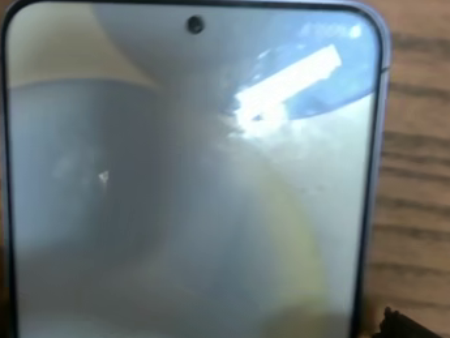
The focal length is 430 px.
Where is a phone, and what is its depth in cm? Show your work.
Location: (195, 103)
Edges: (4, 208), (371, 208)
Size in the image = 371 − 4 = 367 px
Actual size ≈ 8.0 cm
Distance from the camera = focal length × actual size / size in the image = 430 × 8.0 / 367 = 9.4 cm
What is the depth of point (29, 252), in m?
0.092
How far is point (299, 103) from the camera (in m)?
0.088
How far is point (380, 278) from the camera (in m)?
0.100
